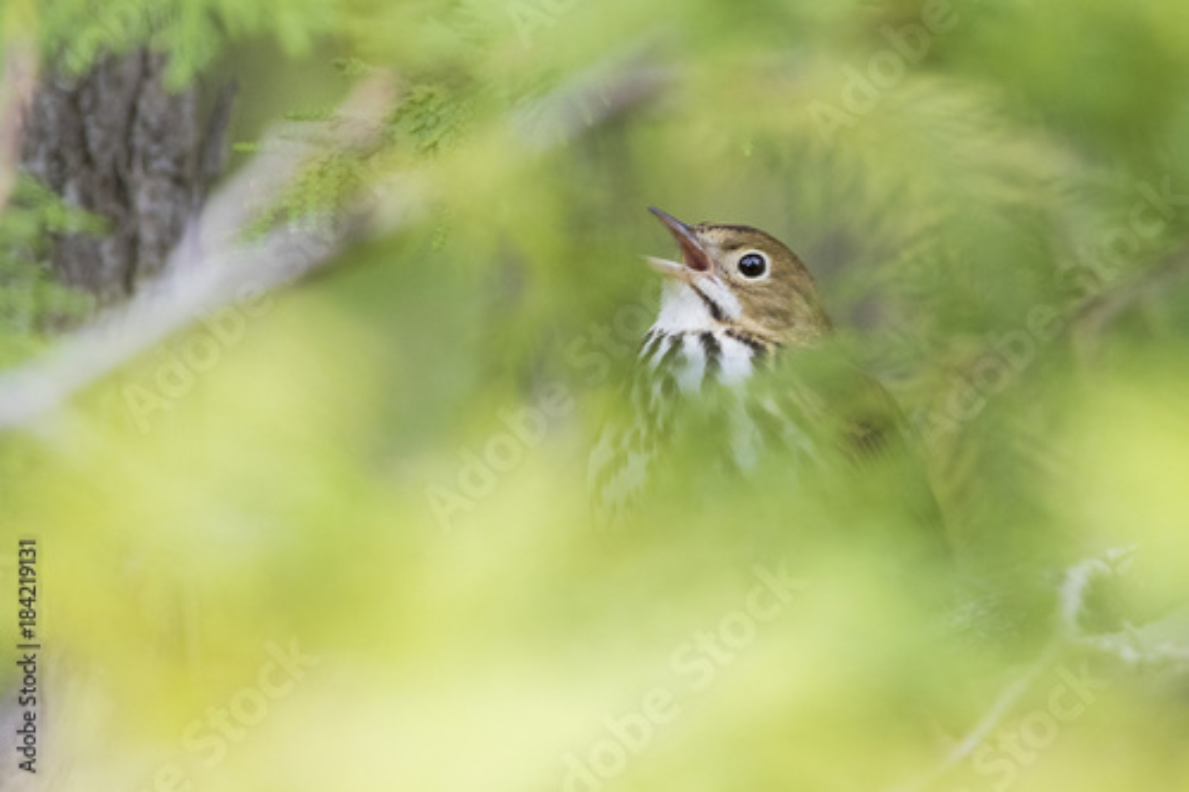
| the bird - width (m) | 0.049 |
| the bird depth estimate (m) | 0.355 |
